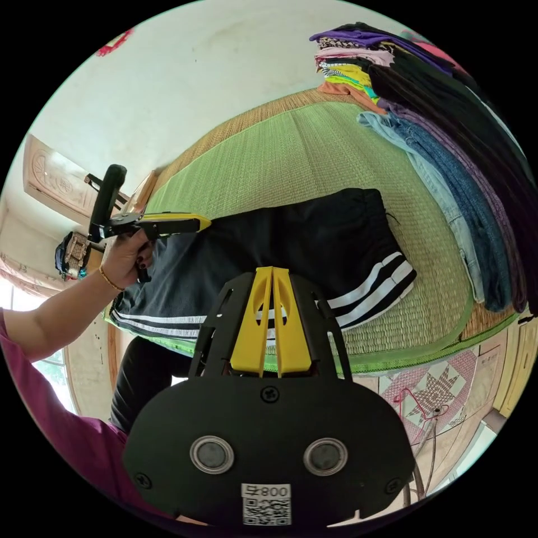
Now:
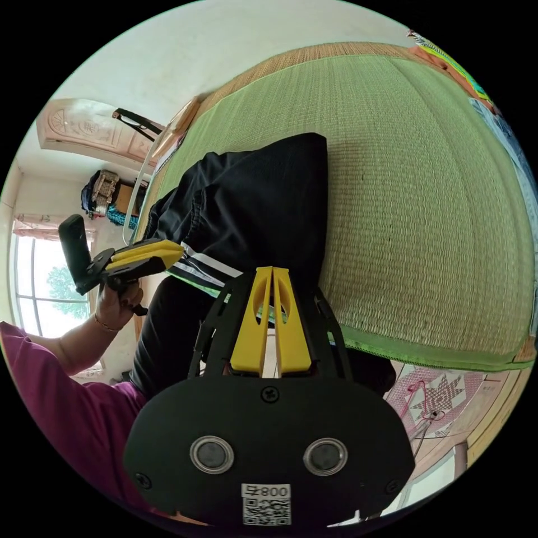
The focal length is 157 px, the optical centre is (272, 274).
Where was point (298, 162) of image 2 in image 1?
[203, 245]
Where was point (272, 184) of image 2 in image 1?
[190, 263]
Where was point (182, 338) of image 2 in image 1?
[152, 389]
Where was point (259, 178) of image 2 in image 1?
[184, 259]
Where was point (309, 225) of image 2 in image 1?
[210, 288]
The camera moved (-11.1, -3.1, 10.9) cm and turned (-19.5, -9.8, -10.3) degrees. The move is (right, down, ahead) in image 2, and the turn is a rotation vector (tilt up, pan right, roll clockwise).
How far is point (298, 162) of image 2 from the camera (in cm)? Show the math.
Match in image 1: (203, 245)
Lens distortion: too large to triangulate
Depth by eye: about 19.4 cm
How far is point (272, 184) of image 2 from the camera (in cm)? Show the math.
Match in image 1: (190, 263)
Lens distortion: too large to triangulate
Depth by eye: about 21.7 cm
